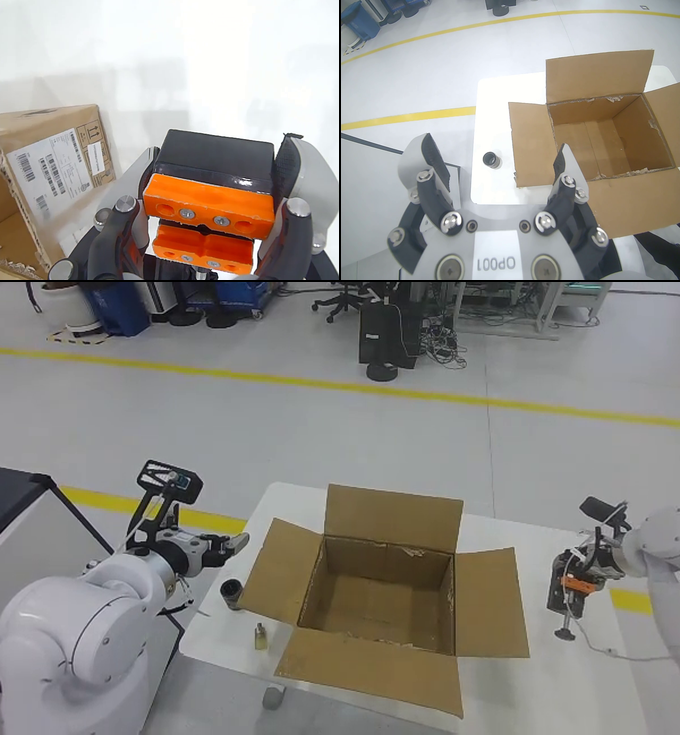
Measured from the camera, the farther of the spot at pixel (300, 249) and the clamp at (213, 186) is the clamp at (213, 186).
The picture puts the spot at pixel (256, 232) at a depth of 0.09 m.
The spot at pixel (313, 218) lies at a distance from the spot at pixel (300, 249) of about 0.02 m.
